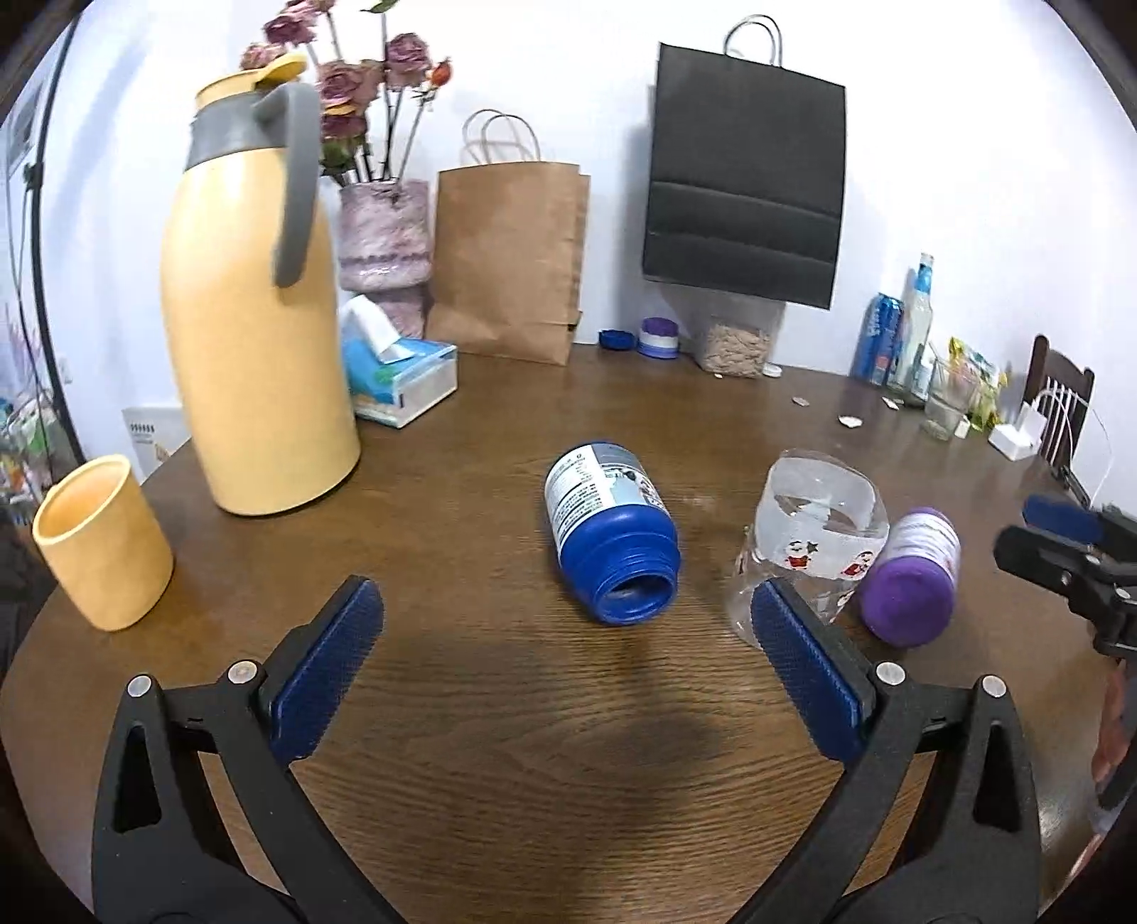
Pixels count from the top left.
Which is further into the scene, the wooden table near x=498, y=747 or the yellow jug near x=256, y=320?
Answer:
The yellow jug, I'd say.
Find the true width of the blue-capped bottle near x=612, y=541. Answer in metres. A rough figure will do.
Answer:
roughly 0.06 m
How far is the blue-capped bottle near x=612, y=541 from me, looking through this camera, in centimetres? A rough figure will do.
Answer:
It's roughly 20 cm from the lens.
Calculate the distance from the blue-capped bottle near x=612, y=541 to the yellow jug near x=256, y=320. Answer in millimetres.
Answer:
Estimated: 235 mm.
